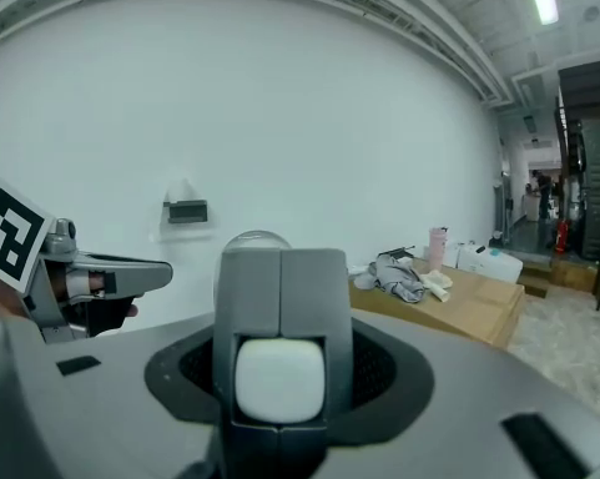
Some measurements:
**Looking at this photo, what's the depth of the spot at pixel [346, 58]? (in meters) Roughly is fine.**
approximately 0.91m

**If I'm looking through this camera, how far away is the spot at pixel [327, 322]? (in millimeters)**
approximately 81mm

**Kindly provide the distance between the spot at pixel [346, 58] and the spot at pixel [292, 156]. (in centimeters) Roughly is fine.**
approximately 86cm

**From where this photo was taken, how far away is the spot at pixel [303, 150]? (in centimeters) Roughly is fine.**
approximately 91cm

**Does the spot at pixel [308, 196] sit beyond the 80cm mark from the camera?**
yes

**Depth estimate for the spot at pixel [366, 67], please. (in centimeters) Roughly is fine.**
approximately 97cm

